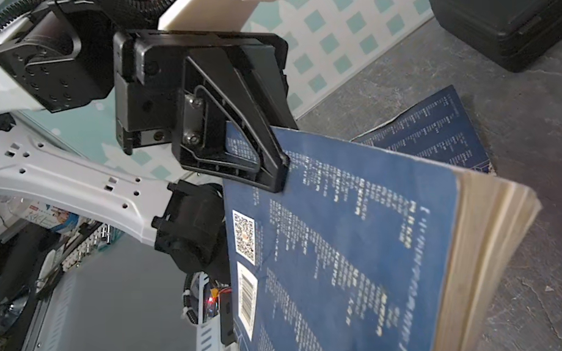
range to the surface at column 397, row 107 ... 58.7 cm.
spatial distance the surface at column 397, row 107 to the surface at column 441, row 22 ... 14.1 cm.
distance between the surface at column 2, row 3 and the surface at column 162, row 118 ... 56.1 cm.
